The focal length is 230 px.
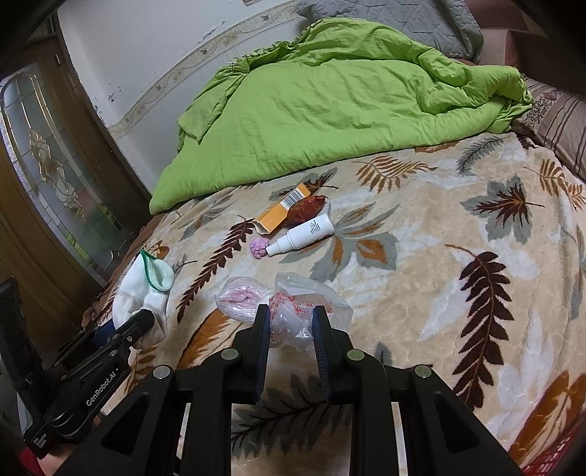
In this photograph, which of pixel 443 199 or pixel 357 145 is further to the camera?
pixel 357 145

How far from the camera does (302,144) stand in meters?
0.490

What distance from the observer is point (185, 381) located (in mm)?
65

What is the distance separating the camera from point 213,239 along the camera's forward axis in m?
0.413

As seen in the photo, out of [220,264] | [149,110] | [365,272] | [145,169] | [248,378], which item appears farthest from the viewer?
[145,169]

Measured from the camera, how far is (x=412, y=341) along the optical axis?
0.156 metres

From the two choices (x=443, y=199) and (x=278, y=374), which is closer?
(x=278, y=374)

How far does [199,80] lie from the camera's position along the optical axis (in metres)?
0.715

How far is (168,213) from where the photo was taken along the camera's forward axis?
69.4cm

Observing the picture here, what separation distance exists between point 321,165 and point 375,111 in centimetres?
20.7

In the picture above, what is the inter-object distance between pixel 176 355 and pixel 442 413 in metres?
0.287

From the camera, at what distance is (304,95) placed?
50.1cm

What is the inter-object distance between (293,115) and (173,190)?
0.438m

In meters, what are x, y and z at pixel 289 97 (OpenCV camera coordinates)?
(0.000, -0.429, 0.510)

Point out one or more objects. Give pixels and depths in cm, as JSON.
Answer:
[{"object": "bed", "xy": [440, 275], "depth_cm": 18.6}, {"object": "spray bottle", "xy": [304, 234], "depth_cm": 29.5}, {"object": "crumpled plastic bag", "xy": [293, 311], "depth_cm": 12.6}]

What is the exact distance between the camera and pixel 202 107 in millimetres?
587

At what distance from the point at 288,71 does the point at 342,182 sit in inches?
19.00

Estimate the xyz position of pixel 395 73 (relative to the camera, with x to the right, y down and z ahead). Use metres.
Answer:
(0.285, -0.483, 0.405)
